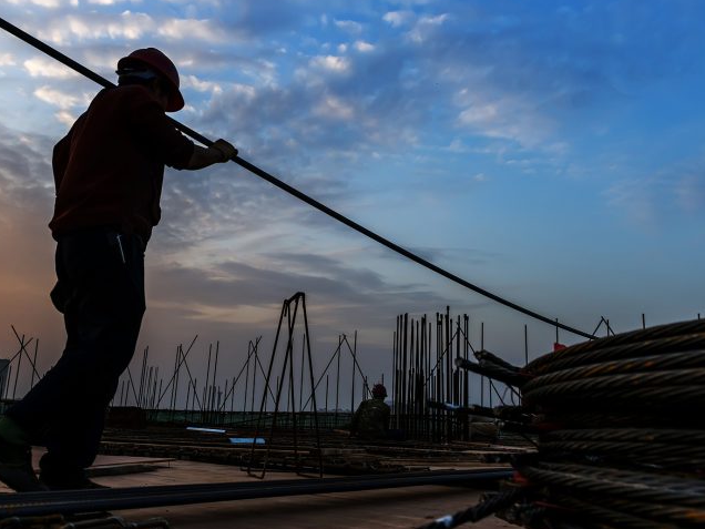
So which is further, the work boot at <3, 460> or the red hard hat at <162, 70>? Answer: red hard hat
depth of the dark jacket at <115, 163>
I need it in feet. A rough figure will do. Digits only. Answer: 10
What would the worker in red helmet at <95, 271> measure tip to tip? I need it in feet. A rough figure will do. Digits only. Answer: 5
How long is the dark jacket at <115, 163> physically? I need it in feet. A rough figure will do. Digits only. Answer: 2
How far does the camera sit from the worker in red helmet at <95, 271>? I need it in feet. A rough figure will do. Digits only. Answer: 9
